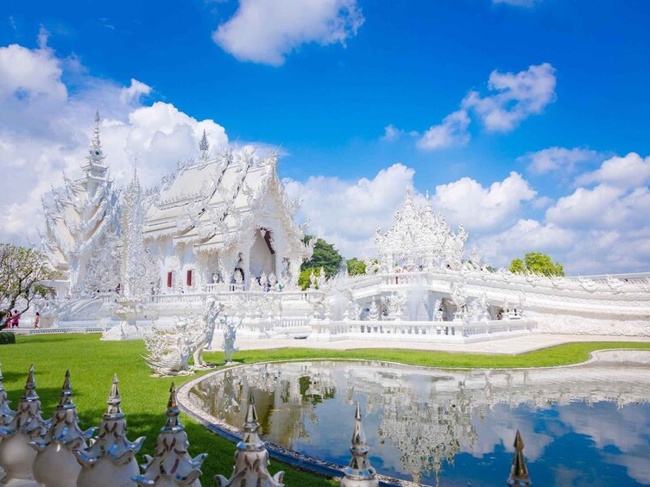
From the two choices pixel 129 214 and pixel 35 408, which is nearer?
pixel 35 408

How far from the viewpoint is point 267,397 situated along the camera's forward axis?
23.8 feet

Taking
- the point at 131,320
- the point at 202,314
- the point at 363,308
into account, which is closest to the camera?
the point at 202,314

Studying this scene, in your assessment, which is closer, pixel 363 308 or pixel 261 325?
pixel 261 325

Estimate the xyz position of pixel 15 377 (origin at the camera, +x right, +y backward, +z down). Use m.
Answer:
(-5.45, -8.41, 2.38)

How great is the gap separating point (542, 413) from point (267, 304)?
15.5 meters

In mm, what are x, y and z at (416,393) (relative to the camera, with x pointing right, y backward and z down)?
(1425, -7483, 2342)

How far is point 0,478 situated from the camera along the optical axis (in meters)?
2.70

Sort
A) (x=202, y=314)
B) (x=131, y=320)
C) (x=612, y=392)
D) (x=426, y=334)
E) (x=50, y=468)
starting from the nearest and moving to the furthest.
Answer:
1. (x=50, y=468)
2. (x=612, y=392)
3. (x=202, y=314)
4. (x=426, y=334)
5. (x=131, y=320)

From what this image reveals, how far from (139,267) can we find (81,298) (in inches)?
147

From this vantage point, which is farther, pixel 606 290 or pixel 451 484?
pixel 606 290

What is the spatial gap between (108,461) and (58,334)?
22794 mm

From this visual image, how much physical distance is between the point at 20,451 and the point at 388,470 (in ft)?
9.30

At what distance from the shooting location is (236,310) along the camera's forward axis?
2025cm

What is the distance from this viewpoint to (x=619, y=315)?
19981mm

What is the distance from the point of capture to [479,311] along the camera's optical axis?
59.1 feet

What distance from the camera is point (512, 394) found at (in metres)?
7.45

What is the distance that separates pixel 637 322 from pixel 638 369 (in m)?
11.0

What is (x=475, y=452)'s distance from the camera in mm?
4702

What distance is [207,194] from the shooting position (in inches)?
1212

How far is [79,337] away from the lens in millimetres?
20221

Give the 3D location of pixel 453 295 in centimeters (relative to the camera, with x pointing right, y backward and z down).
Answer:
(472, -1764, 190)

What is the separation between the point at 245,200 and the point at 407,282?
36.2ft
